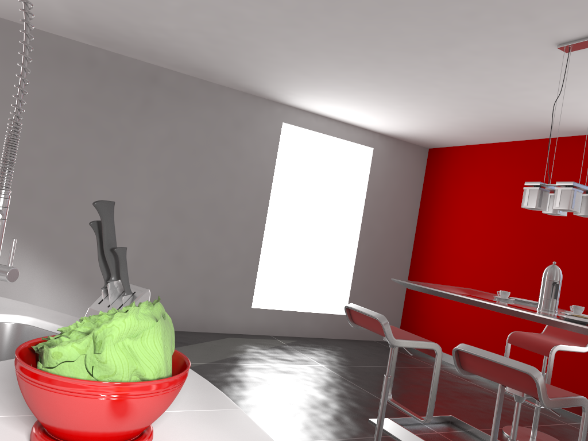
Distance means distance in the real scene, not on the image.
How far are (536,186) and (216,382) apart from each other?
102 inches

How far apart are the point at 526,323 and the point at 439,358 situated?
285 centimetres

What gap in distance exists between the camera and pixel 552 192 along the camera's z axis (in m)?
3.13

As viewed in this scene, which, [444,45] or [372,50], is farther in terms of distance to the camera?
[372,50]

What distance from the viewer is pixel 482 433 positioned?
11.6 ft

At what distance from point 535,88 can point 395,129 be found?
2199 mm

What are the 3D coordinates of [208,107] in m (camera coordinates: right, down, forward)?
(-0.89, -1.18, 5.28)

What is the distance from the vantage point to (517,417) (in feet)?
7.09

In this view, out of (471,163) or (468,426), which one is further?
(471,163)

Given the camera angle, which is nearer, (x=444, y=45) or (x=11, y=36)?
(x=444, y=45)

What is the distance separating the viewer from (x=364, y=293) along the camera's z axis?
6.41 meters

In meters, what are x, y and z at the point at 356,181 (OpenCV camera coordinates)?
(0.80, -0.50, 6.55)

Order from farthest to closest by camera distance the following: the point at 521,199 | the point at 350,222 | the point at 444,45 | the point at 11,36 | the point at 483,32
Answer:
the point at 350,222 > the point at 521,199 > the point at 11,36 > the point at 444,45 > the point at 483,32

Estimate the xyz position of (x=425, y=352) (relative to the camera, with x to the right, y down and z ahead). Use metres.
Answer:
(0.75, 0.76, 2.90)

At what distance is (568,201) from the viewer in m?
2.79

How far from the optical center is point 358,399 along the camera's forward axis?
3969 millimetres

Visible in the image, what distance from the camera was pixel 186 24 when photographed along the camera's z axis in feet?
12.5

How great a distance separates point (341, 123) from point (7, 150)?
5022 millimetres

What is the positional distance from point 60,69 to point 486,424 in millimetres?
4670

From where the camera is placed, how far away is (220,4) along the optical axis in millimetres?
3336

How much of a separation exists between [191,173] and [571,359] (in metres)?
4.07

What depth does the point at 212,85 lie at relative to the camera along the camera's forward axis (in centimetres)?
529

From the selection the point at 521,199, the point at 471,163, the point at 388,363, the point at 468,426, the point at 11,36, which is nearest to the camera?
the point at 388,363
